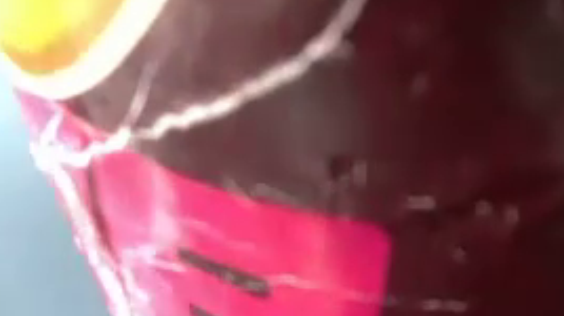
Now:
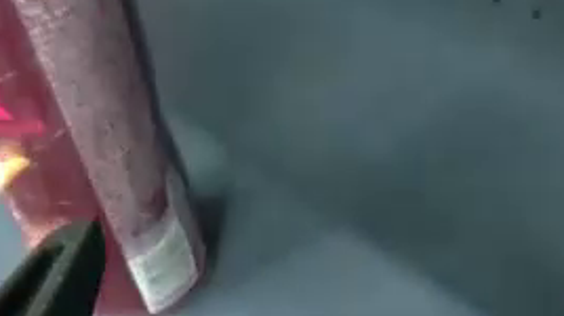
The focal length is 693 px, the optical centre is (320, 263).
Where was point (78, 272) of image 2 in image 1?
on the gripper
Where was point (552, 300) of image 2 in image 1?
out of view
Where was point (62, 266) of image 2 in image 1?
on the gripper
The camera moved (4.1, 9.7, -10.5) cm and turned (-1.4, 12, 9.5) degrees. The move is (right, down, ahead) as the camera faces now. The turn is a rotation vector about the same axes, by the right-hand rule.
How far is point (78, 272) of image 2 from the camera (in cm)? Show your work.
Same point in image 1: it moves with the camera, so can't triangulate
Depth by eye ≈ 11.1 cm
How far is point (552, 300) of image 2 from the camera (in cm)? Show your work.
Same point in image 1: out of view, so can't triangulate
Depth by eye ≈ 28.6 cm
